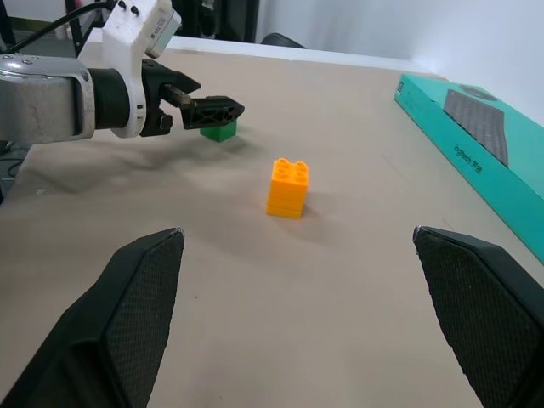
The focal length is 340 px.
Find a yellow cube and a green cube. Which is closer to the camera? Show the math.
Yellow cube: at (287, 189), depth ≈ 27.7 cm
Green cube: at (218, 130), depth ≈ 36.7 cm
Comparison: 27.7 < 36.7
Closer: yellow cube
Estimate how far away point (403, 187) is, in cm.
37.3
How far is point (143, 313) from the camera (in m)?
0.069
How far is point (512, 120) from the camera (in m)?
0.468
